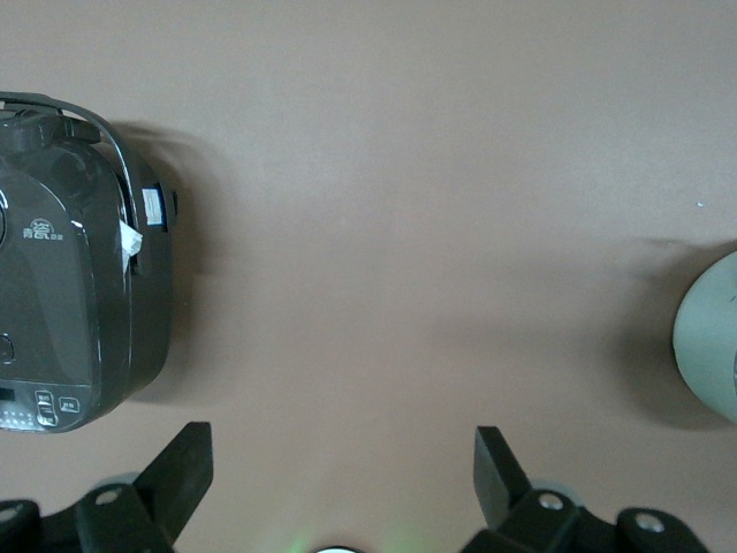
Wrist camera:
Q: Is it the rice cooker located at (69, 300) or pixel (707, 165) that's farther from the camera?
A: That's pixel (707, 165).
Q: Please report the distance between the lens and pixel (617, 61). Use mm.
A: I'd estimate 563mm.
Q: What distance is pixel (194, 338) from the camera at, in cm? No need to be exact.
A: Estimated at 67cm.
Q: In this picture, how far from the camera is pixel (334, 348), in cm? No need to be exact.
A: Depth: 65cm.
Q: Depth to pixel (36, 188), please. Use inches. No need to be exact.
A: It's 18in away.
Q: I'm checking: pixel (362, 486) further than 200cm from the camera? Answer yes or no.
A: No
